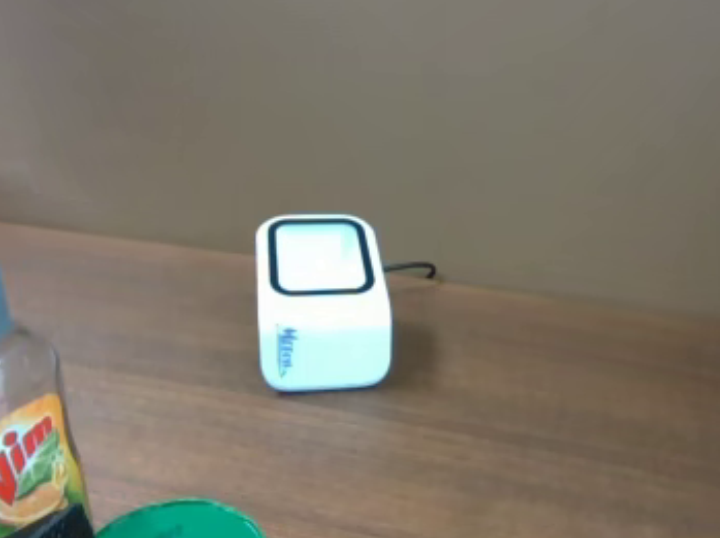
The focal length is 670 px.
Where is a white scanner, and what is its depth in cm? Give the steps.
Location: (324, 301)
Endpoints: (257, 304), (389, 300)
Size in the image = sqrt((389 - 257)**2 + (304 - 300)**2) = 132 px
Real size ~ 8.8 cm
Distance = focal length * real size / size in the image = 670 * 8.8 / 132 = 44.7 cm
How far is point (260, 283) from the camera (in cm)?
45.7
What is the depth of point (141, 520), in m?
0.23
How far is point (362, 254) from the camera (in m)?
0.49
